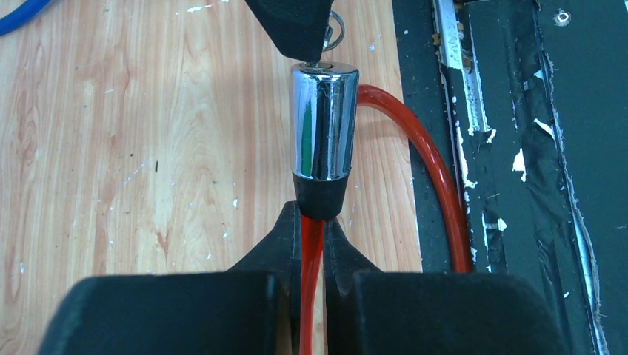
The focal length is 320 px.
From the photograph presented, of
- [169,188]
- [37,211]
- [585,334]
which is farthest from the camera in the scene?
[37,211]

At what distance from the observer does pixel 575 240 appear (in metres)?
0.195

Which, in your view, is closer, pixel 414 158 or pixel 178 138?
pixel 414 158

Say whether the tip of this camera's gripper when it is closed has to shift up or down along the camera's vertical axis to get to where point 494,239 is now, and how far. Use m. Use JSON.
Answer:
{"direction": "down", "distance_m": 0.021}

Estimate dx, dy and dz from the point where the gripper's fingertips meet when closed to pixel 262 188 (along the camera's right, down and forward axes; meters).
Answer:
(-0.044, -0.012, 0.101)

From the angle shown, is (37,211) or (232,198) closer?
(232,198)

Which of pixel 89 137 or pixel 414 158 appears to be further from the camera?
pixel 89 137

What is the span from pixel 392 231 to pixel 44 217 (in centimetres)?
31.5

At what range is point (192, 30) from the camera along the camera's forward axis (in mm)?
293

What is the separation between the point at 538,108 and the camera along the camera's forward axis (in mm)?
214

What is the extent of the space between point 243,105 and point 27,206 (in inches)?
9.20

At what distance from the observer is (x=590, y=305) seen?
0.188 meters

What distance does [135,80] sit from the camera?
298mm

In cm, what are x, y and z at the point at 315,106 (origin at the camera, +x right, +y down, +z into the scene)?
(-0.1, -2.5, 10.7)

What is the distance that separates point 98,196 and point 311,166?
0.843ft

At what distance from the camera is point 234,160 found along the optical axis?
0.260 m

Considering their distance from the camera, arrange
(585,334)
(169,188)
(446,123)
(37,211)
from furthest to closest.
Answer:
(37,211) → (169,188) → (446,123) → (585,334)

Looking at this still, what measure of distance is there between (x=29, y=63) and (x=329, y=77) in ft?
1.298

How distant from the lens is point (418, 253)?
217 mm

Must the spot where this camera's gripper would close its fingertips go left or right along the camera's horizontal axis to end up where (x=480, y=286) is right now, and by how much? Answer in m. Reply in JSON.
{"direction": "right", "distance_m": 0.018}

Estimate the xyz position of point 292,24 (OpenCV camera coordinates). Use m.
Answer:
(-0.008, -0.046, 0.093)

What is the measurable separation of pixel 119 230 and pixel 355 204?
0.670 ft

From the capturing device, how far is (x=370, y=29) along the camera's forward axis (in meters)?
0.253

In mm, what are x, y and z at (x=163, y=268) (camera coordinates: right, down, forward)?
(-127, 71, 258)

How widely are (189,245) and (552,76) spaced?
0.292 m

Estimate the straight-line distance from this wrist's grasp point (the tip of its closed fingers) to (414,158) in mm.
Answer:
115

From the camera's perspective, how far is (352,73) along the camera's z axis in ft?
0.347
